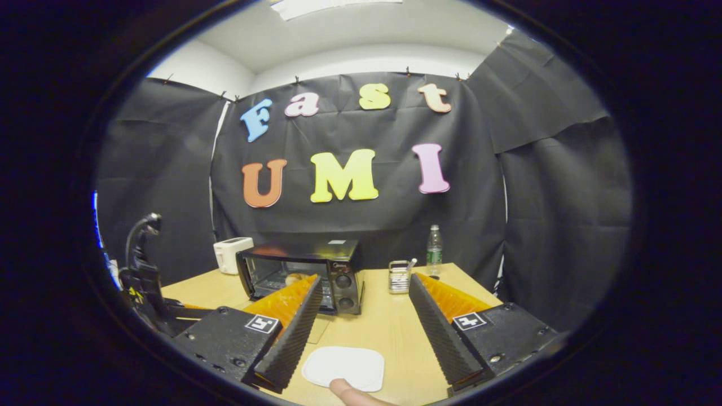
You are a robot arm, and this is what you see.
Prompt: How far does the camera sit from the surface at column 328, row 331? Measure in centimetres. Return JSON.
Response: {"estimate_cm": 34.8}

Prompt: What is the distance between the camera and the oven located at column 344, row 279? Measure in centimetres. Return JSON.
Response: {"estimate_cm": 41.4}

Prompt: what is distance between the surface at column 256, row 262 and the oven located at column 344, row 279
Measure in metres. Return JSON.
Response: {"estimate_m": 0.300}

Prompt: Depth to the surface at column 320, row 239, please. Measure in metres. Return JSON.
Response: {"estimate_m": 0.913}

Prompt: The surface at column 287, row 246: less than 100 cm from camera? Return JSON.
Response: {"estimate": true}

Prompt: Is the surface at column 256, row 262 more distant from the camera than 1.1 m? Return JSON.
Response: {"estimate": false}

